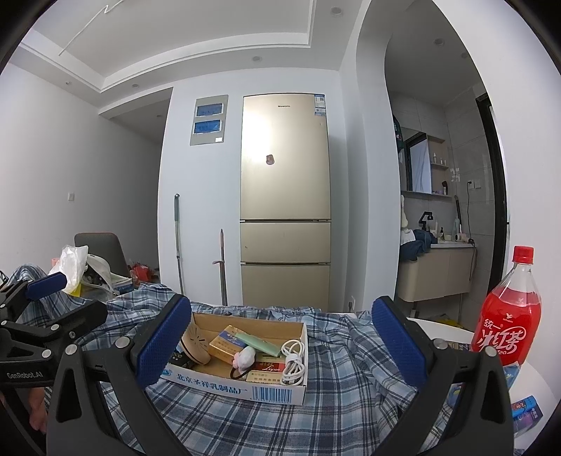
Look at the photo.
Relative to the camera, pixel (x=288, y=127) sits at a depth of 1.2 metres.
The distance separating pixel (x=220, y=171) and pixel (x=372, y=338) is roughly 1.7 metres.
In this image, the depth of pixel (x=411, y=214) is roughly 1.7 metres.
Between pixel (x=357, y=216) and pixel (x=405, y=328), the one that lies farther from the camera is pixel (x=357, y=216).
